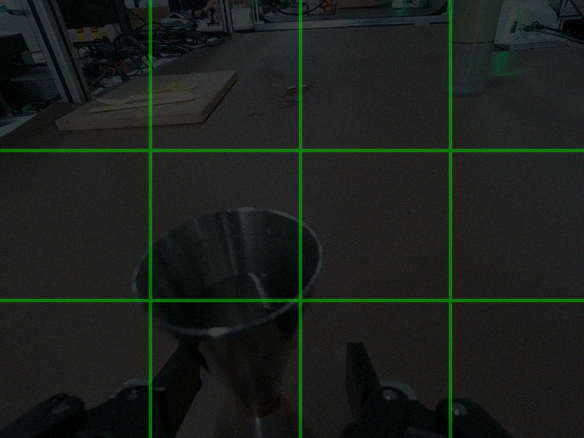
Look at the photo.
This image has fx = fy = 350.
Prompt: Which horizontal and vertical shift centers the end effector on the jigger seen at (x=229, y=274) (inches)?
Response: left 0.4 / up 2.0

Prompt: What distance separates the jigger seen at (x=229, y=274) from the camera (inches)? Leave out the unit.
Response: 4.5

